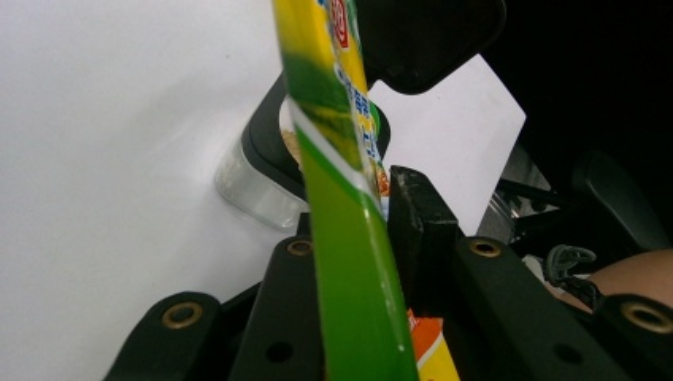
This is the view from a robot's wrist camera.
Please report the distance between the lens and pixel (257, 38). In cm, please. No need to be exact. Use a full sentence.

The depth of pixel (257, 38) is 28cm.

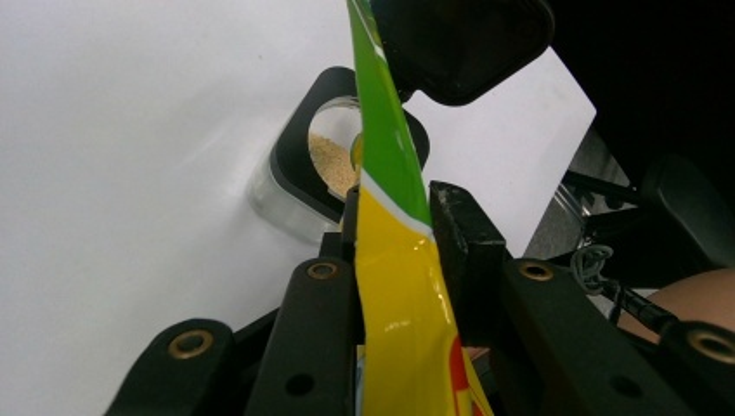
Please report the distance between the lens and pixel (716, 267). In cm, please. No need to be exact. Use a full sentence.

The depth of pixel (716, 267) is 36cm.

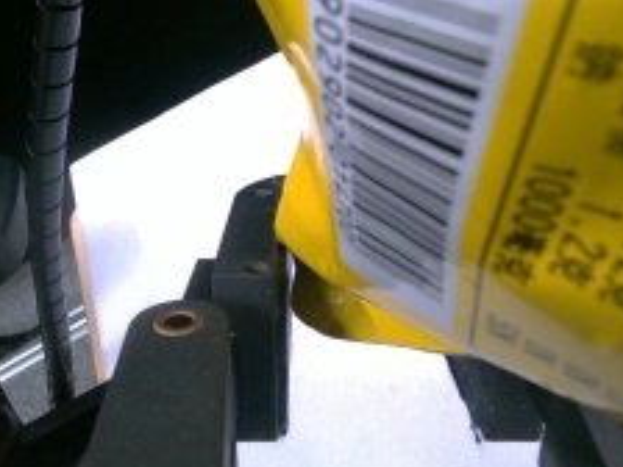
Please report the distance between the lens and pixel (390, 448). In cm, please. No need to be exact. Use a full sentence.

The depth of pixel (390, 448) is 20cm.

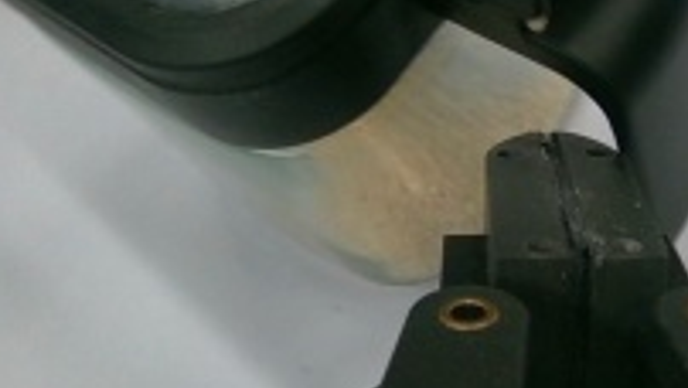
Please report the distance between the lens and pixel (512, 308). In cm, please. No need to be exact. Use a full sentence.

The depth of pixel (512, 308) is 7cm.

